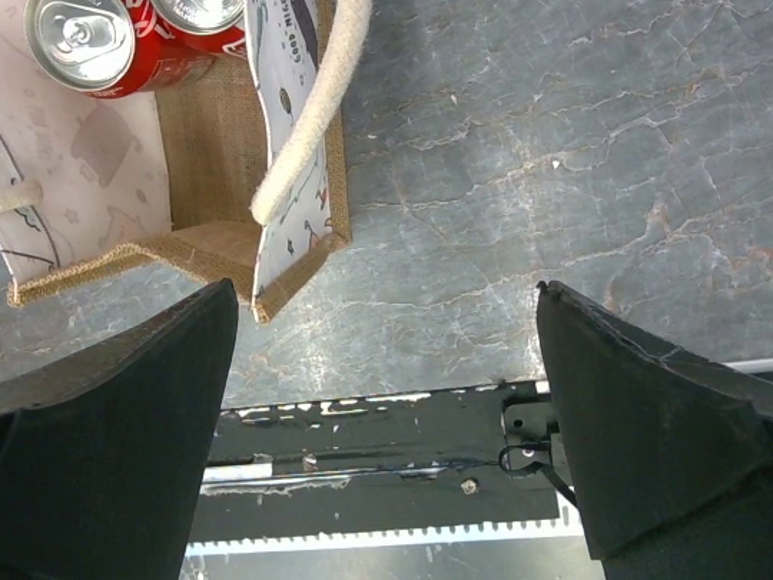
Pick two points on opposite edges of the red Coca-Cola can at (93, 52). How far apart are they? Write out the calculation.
Actual size ~ 6.1 cm
Opposite edges: (60, 83), (149, 2)
Size in the image = sqrt((149 - 60)**2 + (83 - 2)**2) = 120 px
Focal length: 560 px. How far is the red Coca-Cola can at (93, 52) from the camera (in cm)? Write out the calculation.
Distance from the camera = focal length * actual size / size in the image = 560 * 6.1 / 120 = 28.5 cm
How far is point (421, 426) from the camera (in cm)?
41.6
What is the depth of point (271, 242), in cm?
25.4
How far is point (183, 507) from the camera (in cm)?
11.3
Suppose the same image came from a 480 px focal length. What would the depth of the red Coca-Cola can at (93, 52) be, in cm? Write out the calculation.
Distance from the camera = focal length * actual size / size in the image = 480 * 6.1 / 120 = 24.4 cm
